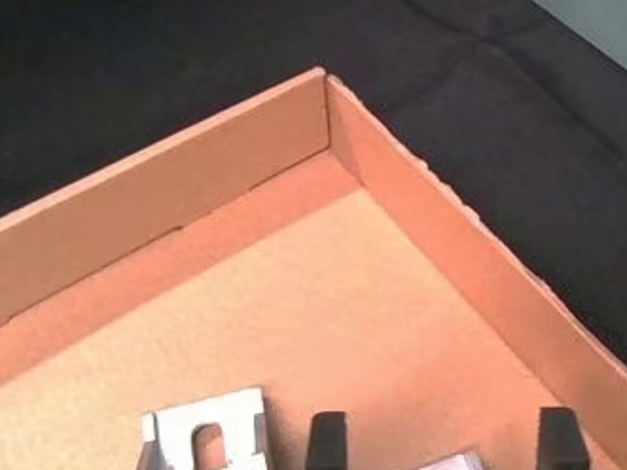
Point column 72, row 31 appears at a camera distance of 347 mm.
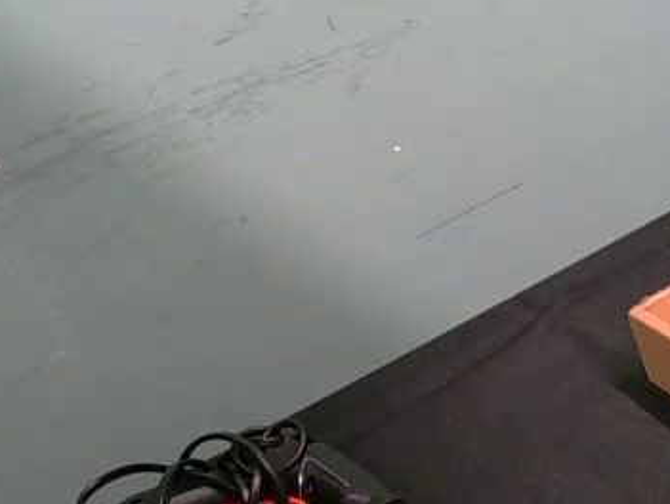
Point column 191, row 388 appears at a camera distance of 721 mm.
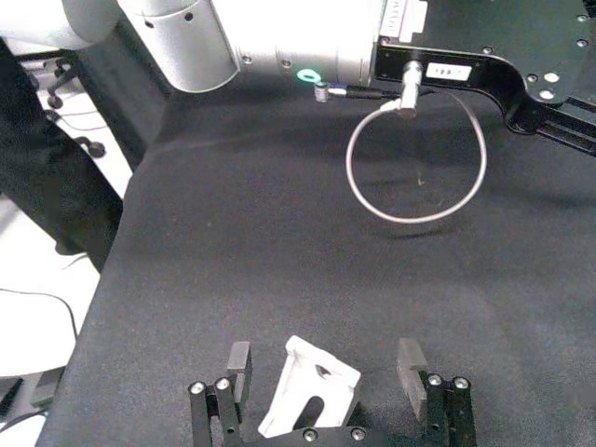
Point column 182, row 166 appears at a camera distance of 322 mm.
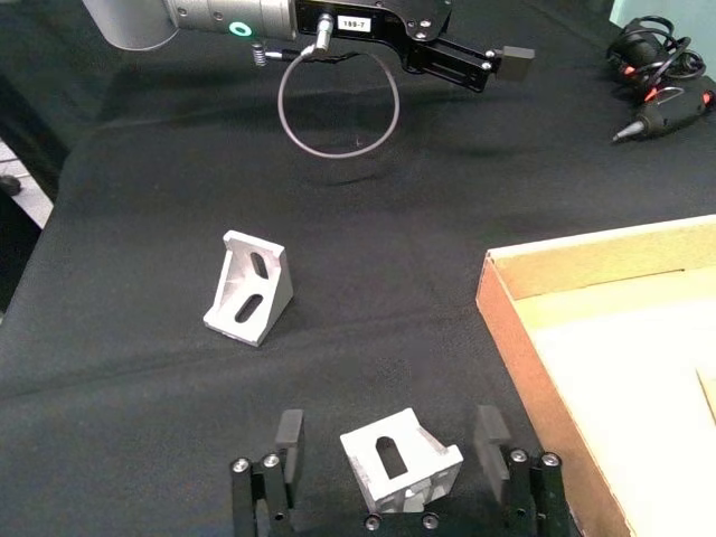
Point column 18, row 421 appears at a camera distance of 209 mm.
